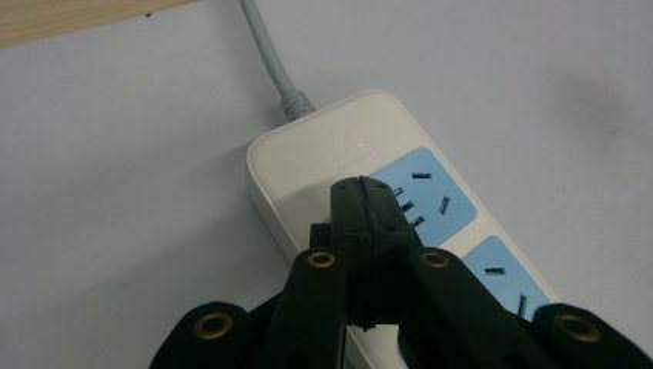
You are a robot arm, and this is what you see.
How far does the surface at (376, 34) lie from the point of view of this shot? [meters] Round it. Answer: The depth is 0.19 meters.
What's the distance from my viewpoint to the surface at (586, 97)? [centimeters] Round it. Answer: I'd say 21 centimeters.
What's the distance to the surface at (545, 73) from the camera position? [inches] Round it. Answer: I'd say 8 inches.
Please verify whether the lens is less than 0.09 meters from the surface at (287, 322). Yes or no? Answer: Yes.
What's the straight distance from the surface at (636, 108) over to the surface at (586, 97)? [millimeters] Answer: Approximately 36 millimeters.
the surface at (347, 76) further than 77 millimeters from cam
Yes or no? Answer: Yes.
